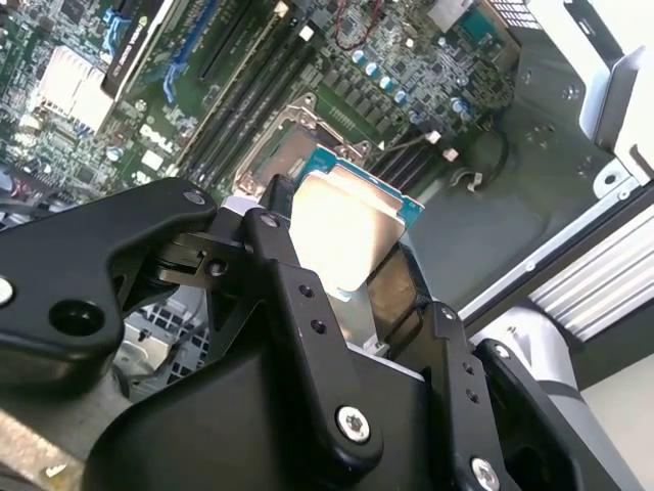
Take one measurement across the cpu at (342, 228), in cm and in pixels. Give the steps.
Physical size ≈ 4.1 cm
Edge pixels: (294, 198), (387, 256)
Size in pixels = √((387 − 294)² + (256 − 198)²) = 110 px
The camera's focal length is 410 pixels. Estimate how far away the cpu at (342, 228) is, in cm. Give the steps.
Distance = focal length × physical size / size in pixels = 410 × 4.1 / 110 = 15.3 cm
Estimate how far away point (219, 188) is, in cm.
33.0
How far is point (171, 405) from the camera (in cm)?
6.0
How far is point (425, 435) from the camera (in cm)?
7.9
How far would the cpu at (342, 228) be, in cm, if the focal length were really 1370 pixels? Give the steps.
Distance = focal length × physical size / size in pixels = 1370 × 4.1 / 110 = 51.1 cm
